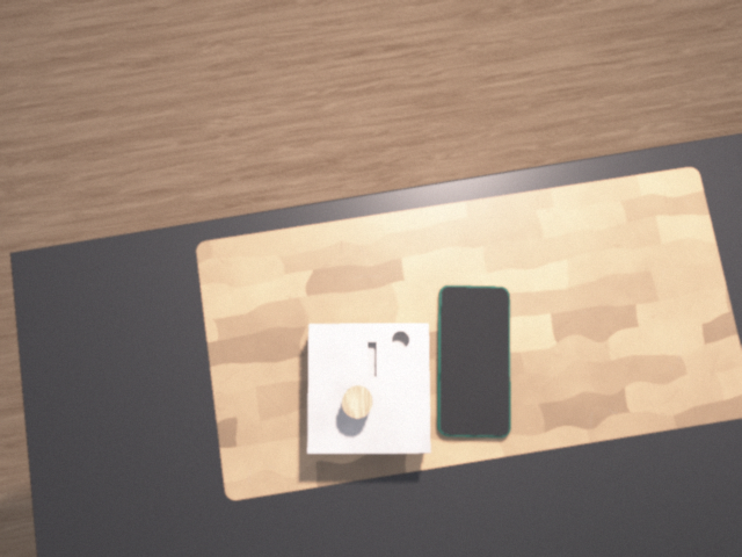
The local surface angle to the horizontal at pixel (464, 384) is 0 degrees.
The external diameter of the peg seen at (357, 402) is 1 inch.
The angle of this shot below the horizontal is 82 degrees.
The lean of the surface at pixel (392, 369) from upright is 90 degrees.
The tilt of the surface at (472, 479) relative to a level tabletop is 0 degrees.
